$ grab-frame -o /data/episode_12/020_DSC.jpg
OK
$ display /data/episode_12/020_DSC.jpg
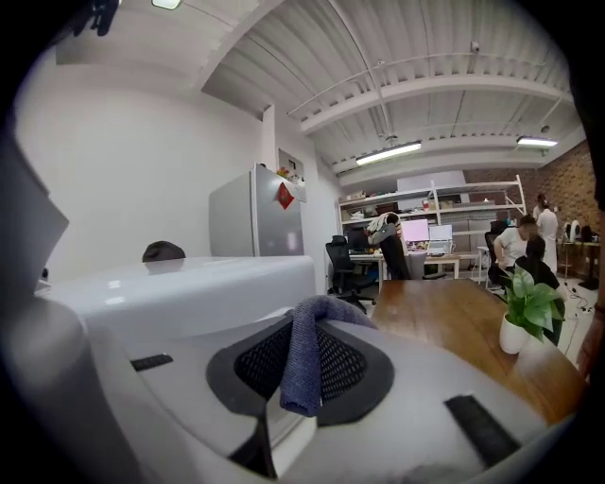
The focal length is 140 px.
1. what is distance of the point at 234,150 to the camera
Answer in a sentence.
The depth is 49.0 in.
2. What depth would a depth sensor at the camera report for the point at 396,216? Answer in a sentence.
I'd estimate 46.2 in.
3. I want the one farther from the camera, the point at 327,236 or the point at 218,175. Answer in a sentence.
The point at 327,236 is further away.
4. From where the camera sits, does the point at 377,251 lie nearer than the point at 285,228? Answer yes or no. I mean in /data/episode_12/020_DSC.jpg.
No.
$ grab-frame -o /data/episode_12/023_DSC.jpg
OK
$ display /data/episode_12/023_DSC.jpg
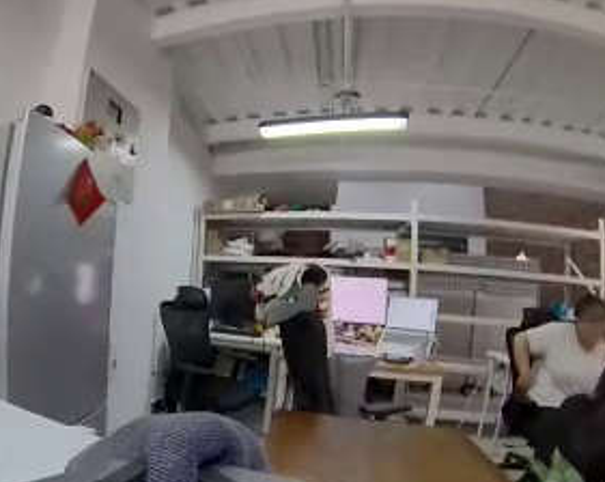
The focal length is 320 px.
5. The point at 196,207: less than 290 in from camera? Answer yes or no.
Yes.
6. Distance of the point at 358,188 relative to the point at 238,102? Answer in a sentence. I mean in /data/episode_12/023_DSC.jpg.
The distance is about 71.2 in.
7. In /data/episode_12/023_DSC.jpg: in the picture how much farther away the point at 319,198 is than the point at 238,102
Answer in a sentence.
It's 52.4 in deeper.
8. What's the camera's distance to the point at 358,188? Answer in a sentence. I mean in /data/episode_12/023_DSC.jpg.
The point at 358,188 sits about 165.4 in away.
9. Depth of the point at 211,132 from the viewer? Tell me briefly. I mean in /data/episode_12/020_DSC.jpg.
About 40.5 in.
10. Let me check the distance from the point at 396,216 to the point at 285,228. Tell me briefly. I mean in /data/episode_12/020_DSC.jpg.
Around 40.3 in.
